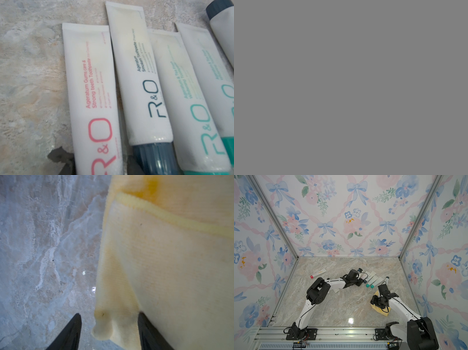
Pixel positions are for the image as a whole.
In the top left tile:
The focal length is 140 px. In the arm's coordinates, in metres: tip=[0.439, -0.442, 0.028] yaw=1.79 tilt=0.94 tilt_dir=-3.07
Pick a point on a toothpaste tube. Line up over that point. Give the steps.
Toothpaste tube: at (91, 86)
Spot straight below the gripper: (102, 159)
Offset right in the image ≈ -0.011 m
Offset up in the image ≈ 0.047 m
Image right, in the arm's axes = (cos(yaw), sin(yaw)) = (cos(1.79), sin(1.79)) = (-0.217, 0.976)
Image up, in the arm's axes = (-sin(yaw), cos(yaw)) = (-0.976, -0.217)
Move = offset right × image right + offset up × image up = -0.011 × (-0.217, 0.976) + 0.047 × (-0.976, -0.217) = (-0.043, -0.021) m
Target = tip + move = (0.439, -0.442) + (-0.043, -0.021) = (0.396, -0.463) m
Length of the move = √((-0.043)² + (-0.021)²) = 0.048 m
Lined up before the move (within 0.02 m)? 0.048 ≥ 0.02, so no
